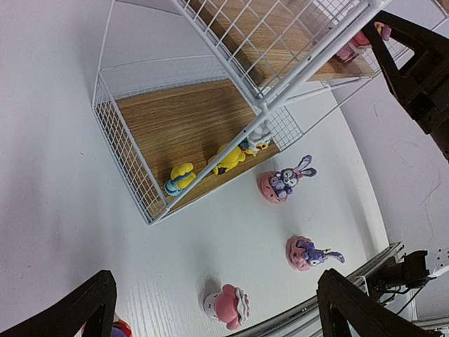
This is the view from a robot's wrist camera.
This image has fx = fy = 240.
Q1. Relative to the bunny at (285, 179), does the pink toy figurine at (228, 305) belong to the foreground or the background of the shot?
A1. The foreground.

Q2. Cutting a taut straight cable from the camera to each object, which object, the pink toy figurine or the bunny, gets the shorter cable?
A2. The pink toy figurine.

Q3. If a tag for the gripper must sit beside it facing away from the bunny, should it go on the gripper's right or left side?
A3. Left.

